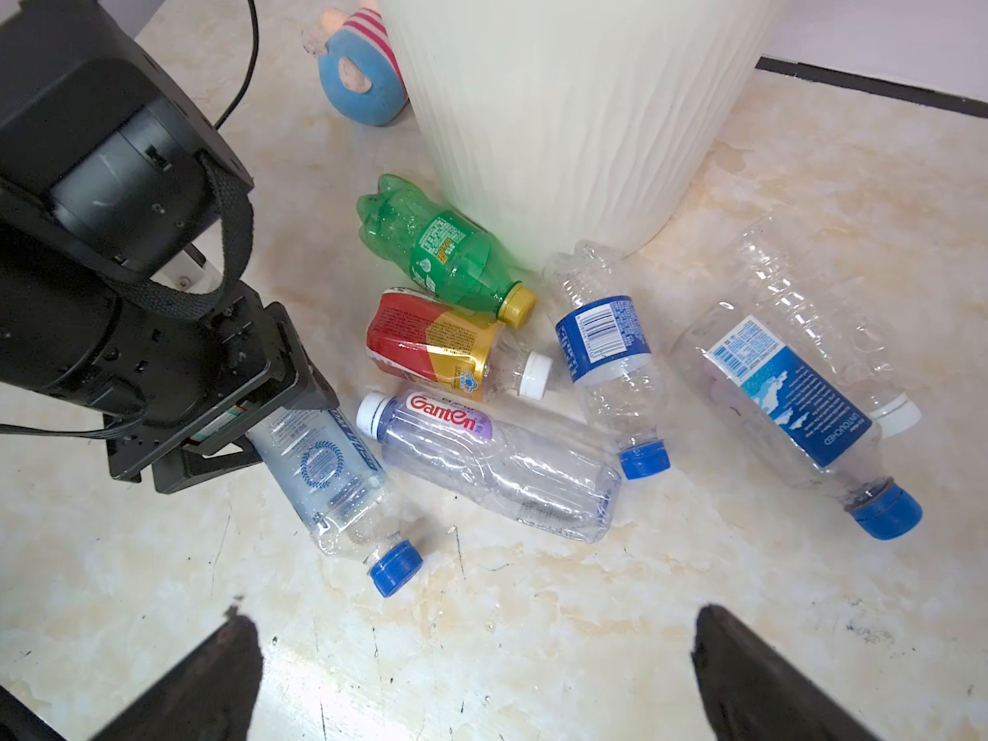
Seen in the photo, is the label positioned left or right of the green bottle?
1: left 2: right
2
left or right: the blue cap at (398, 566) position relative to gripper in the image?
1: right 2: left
2
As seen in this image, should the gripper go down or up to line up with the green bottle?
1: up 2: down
1
